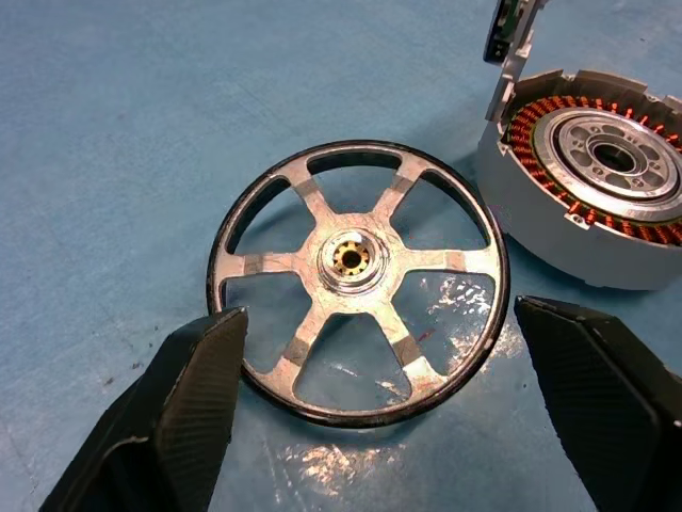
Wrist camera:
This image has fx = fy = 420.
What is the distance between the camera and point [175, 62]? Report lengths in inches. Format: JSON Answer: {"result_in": 8}
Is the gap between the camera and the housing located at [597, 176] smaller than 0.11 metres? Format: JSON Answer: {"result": false}
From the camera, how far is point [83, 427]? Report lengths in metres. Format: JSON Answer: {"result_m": 0.11}
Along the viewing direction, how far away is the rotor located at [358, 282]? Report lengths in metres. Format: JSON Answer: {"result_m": 0.12}
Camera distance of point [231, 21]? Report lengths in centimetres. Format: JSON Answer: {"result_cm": 22}
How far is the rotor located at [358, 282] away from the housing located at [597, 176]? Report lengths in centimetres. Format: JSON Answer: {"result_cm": 10}
